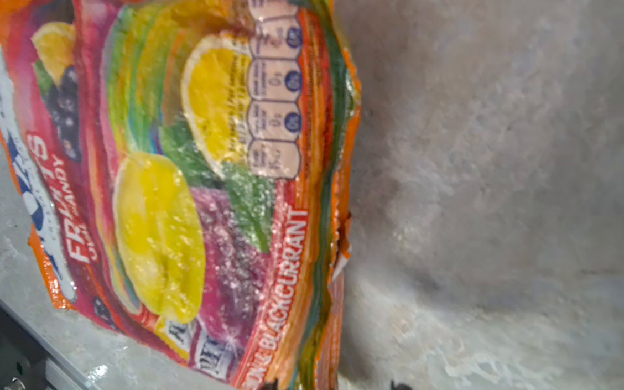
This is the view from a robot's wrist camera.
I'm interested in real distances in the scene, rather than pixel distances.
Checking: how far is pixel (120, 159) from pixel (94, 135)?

approx. 0.010 metres

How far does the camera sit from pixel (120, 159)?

approx. 0.103 metres

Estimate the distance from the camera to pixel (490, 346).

approx. 0.108 metres

